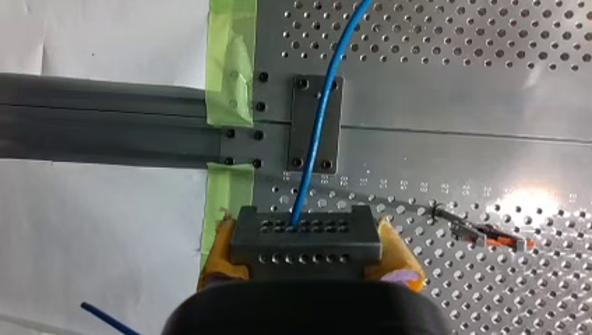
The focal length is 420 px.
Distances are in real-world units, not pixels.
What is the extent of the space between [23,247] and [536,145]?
0.560 m

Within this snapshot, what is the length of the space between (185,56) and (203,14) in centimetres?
4.8

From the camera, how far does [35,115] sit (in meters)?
0.473

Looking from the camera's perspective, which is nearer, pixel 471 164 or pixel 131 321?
pixel 471 164

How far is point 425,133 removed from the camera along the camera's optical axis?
0.421 metres

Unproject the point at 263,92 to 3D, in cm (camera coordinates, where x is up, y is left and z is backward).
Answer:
(9.0, 3.6, -43.7)

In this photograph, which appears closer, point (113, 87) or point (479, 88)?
point (479, 88)

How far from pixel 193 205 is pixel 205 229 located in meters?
0.029

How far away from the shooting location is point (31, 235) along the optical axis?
18.77 inches

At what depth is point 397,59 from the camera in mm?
421

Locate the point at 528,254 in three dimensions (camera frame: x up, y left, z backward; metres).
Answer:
(-0.074, -0.226, -0.414)

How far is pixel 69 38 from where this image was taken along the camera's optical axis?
46.0 cm

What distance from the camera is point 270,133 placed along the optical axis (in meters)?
0.438

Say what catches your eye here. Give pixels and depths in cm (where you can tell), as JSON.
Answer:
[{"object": "small bolted plate", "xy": [303, 105], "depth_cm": 42.9}, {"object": "grey connector", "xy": [305, 251]}, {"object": "perforated table", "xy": [453, 90], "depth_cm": 41.6}, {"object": "blue cable", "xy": [320, 119]}]

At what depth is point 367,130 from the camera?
1.402 ft

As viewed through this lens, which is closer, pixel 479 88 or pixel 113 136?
pixel 479 88

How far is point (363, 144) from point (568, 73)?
0.674 feet

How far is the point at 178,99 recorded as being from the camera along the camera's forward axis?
1.491 ft
